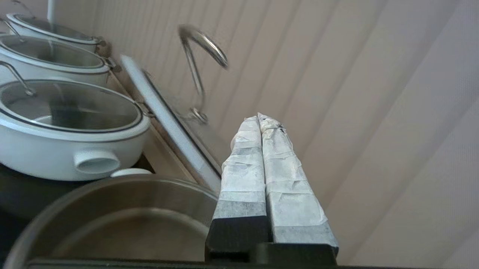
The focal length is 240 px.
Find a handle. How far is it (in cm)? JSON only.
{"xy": [95, 161], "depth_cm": 49.8}
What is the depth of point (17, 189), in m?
0.456
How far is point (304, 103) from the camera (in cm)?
42.5
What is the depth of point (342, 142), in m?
0.374
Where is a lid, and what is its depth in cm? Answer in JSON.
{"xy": [70, 107], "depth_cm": 65.5}
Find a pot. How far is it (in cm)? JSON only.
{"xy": [135, 217], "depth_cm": 44.5}
